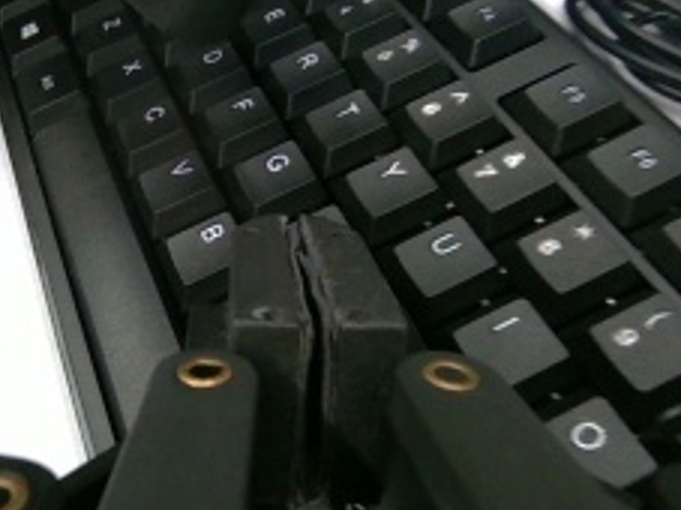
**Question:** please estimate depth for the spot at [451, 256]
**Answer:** 12.4 centimetres.

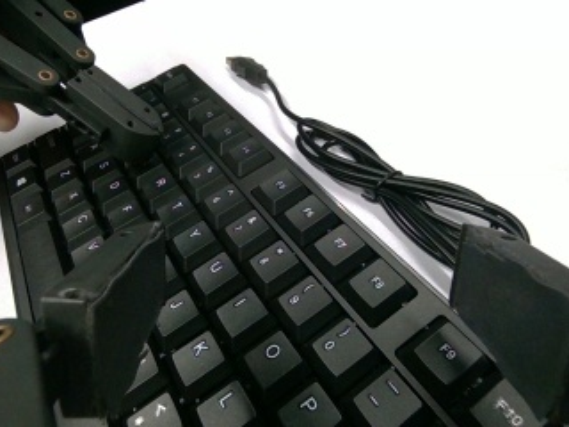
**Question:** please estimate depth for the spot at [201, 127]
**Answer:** 19.5 centimetres.

